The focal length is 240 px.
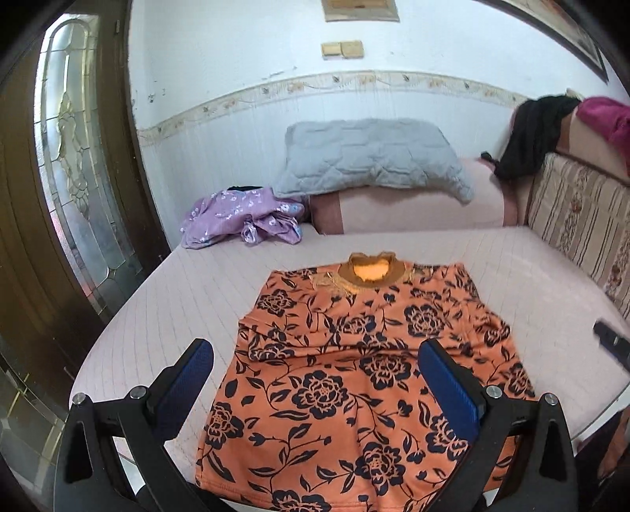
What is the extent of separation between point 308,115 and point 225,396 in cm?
99.5

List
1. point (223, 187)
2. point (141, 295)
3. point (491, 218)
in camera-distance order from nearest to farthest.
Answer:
point (141, 295) < point (491, 218) < point (223, 187)

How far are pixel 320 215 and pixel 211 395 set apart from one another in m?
0.625

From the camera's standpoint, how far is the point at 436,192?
0.669 metres

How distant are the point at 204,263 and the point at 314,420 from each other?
1.855 feet

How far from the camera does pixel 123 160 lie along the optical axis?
77.2cm

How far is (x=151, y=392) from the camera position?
0.062 meters

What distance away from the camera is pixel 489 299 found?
0.385m

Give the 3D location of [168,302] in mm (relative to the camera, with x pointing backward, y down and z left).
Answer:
(-511, 78, 355)

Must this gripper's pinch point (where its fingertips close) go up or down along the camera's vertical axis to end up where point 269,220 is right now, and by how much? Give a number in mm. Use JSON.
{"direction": "up", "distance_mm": 179}

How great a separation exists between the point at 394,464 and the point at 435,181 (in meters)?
0.716

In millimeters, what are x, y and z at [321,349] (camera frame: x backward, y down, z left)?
(-346, 118, -10)

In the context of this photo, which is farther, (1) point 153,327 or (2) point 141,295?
(2) point 141,295

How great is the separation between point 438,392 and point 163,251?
1327mm

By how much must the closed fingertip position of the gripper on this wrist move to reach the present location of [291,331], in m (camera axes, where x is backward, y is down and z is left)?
(-0.261, 0.067, 0.036)

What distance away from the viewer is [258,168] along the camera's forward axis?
99.7cm

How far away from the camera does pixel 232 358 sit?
355mm

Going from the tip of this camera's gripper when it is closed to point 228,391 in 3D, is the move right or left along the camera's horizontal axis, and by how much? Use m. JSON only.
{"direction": "left", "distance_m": 0.119}

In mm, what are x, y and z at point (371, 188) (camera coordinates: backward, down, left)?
(-699, -249, -176)

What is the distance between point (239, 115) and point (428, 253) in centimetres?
93.6

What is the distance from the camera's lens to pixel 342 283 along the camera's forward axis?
1.631ft

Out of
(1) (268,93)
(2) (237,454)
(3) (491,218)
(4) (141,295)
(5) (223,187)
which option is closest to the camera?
(2) (237,454)

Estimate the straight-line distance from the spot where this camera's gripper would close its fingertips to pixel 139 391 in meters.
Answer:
0.093

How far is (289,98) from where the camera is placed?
81.9cm

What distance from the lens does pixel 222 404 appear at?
275mm

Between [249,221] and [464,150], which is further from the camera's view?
[464,150]

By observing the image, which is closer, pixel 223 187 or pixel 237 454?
pixel 237 454
